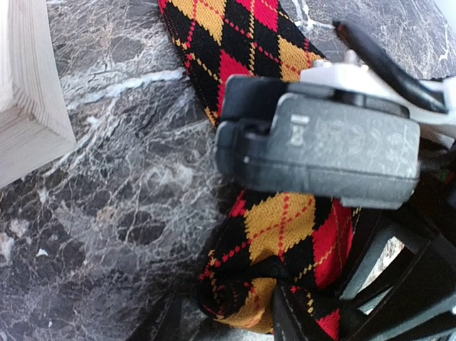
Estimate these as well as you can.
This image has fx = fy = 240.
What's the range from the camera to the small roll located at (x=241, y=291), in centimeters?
about 8.6 centimeters
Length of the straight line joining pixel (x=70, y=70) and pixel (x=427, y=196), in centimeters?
about 16.1 centimeters
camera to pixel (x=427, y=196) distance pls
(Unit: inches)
about 2.7 inches
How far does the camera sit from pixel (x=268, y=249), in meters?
about 0.104 meters
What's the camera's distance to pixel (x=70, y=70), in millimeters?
about 94 millimeters
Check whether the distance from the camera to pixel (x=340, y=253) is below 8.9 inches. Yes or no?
yes
